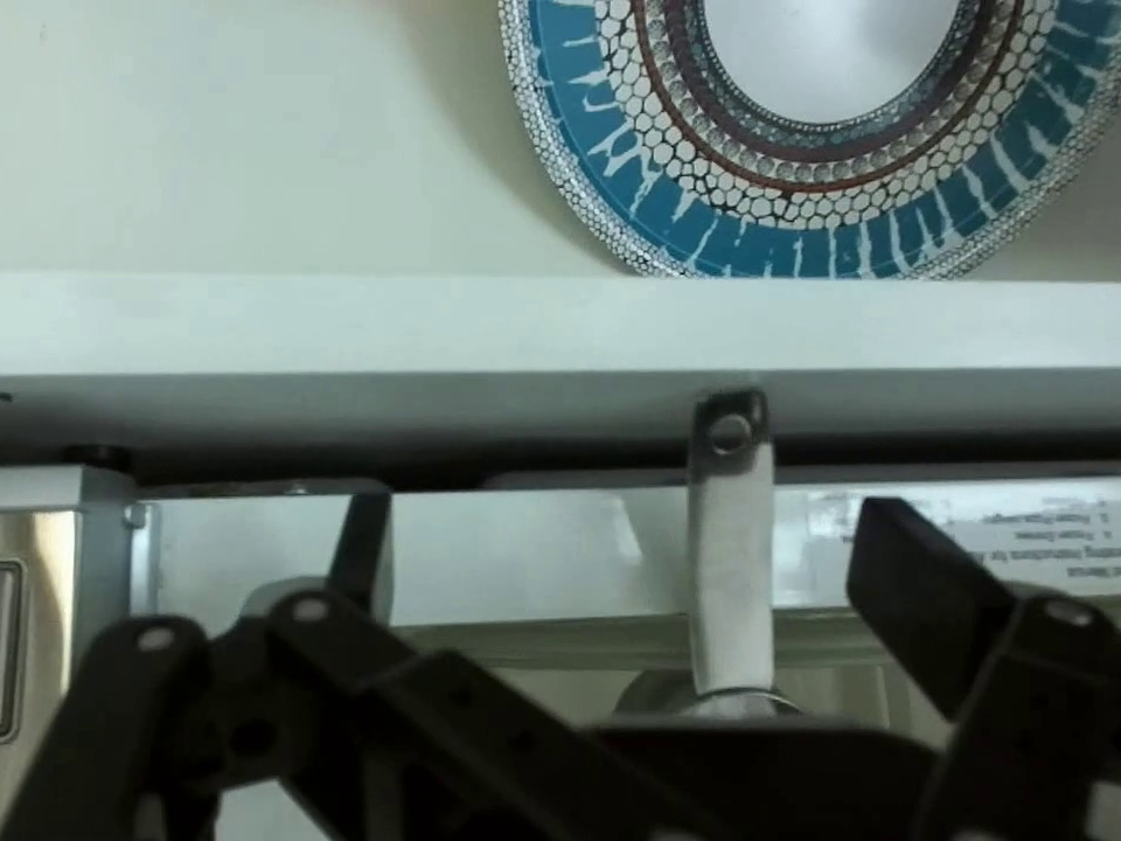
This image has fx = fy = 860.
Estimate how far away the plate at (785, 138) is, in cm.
58.6
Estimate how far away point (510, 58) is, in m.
0.532
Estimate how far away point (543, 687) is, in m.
0.199
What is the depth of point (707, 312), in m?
0.165
